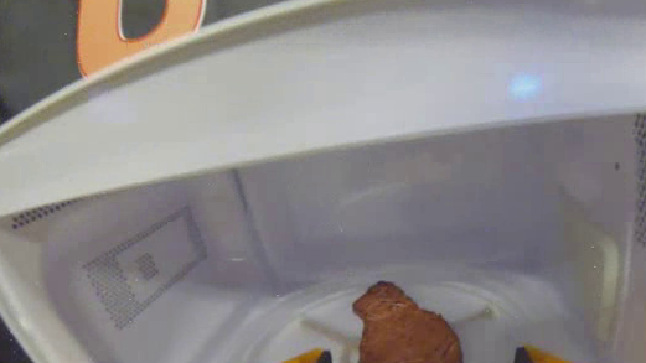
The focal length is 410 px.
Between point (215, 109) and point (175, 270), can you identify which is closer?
point (215, 109)

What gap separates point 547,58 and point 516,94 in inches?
0.45

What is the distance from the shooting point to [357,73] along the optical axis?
81 millimetres

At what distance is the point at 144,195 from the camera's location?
25.8cm

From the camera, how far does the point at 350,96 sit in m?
0.083

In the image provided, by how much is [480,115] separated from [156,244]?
247mm

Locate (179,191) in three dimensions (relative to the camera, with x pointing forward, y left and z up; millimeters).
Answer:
(297, 113, -7)

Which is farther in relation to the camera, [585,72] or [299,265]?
[299,265]

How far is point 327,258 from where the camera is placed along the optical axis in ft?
1.134

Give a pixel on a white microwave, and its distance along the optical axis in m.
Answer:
[419, 68], 0.077 m

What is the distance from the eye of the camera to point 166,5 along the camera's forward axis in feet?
1.763

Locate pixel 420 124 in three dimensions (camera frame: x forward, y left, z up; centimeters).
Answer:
(7.9, -2.0, 1.3)

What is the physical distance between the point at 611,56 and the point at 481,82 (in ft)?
0.100

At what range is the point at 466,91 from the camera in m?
0.075

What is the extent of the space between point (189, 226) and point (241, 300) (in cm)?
8.0

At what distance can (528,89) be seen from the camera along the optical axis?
7.2 cm

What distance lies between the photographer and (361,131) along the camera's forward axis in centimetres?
8.3

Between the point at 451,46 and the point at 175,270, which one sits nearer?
the point at 451,46
